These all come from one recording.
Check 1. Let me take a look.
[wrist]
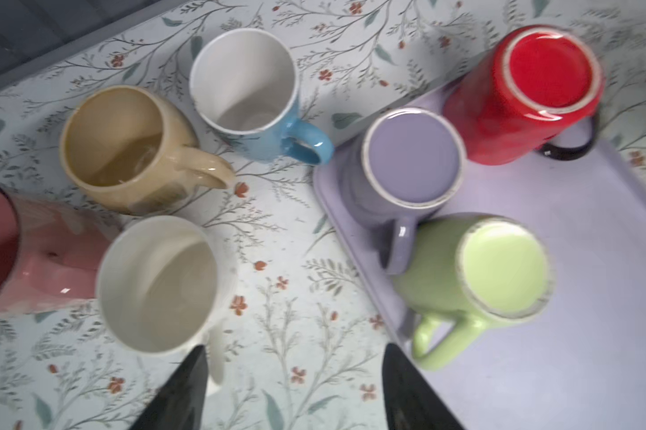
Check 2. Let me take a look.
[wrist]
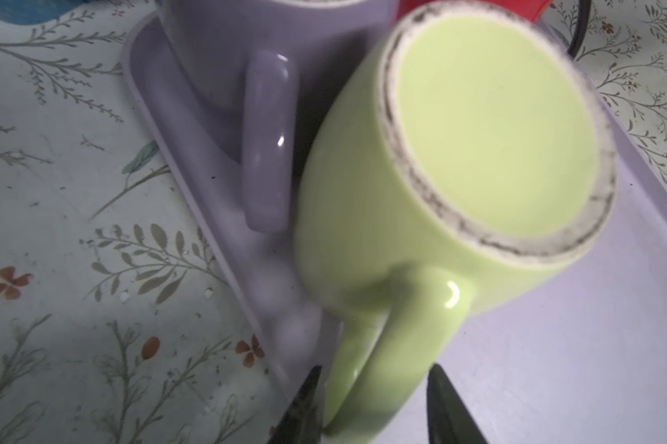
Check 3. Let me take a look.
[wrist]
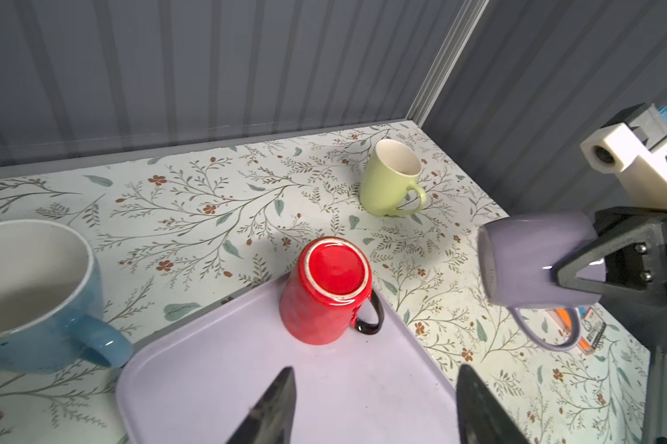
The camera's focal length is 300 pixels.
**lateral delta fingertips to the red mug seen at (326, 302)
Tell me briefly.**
Around 44 mm to the left.

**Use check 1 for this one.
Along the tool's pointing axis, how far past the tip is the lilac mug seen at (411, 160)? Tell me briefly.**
About 142 mm.

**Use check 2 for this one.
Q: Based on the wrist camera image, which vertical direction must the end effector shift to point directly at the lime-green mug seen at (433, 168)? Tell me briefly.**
Shift up.

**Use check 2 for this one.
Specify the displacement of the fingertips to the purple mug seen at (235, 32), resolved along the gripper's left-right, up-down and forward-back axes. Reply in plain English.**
To get to the purple mug seen at (235, 32): 36 mm to the left, 93 mm up and 30 mm forward.

